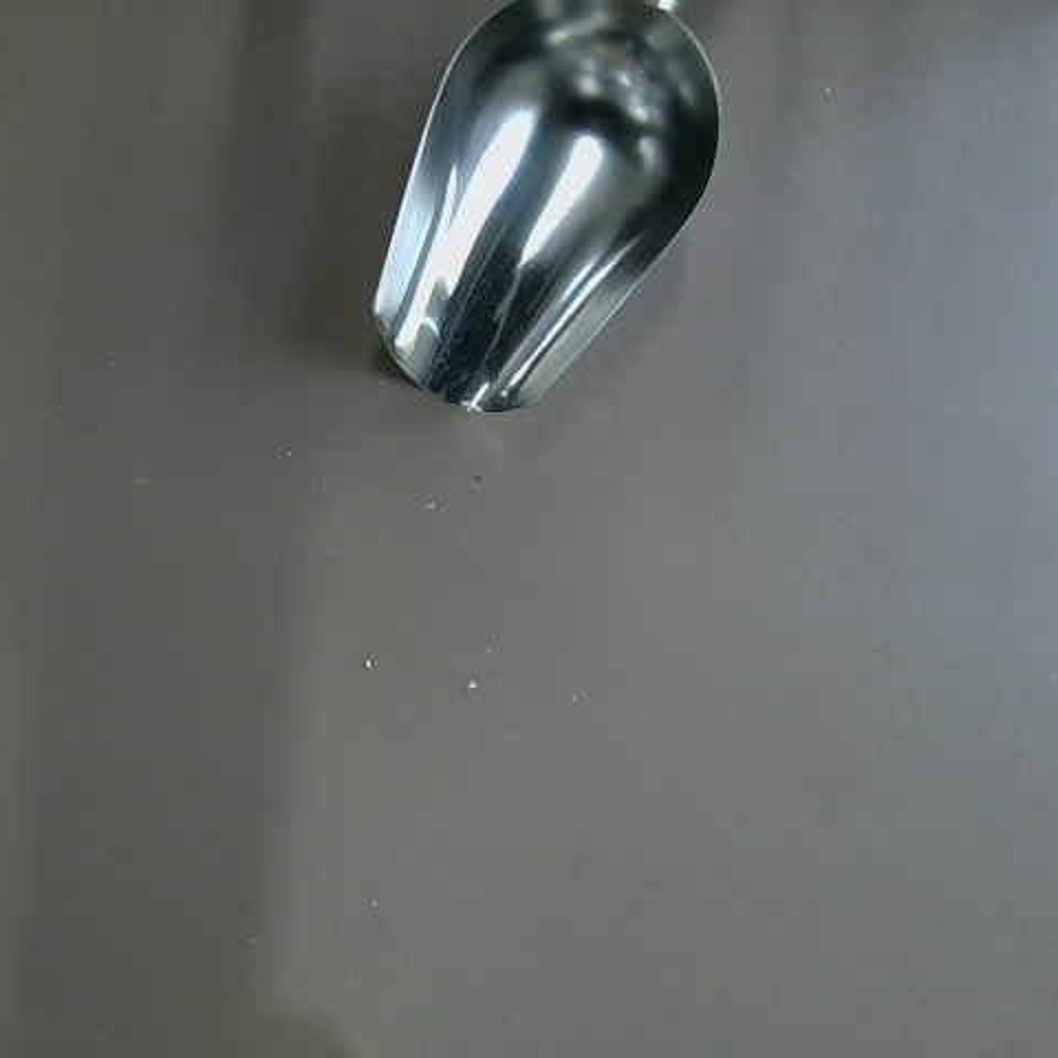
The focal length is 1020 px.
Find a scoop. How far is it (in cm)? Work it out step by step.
Position in the image: (569, 142)
Endpoints: (417, 154), (672, 239)
Size in pixels = √((672 - 417)² + (239 - 154)²) = 269 px
Physical size ≈ 9.2 cm
Depth = focal length × physical size / size in pixels = 1020 × 9.2 / 269 = 34.9 cm
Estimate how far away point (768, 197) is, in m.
0.388
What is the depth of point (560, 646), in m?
0.380
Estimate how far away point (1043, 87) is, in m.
0.395
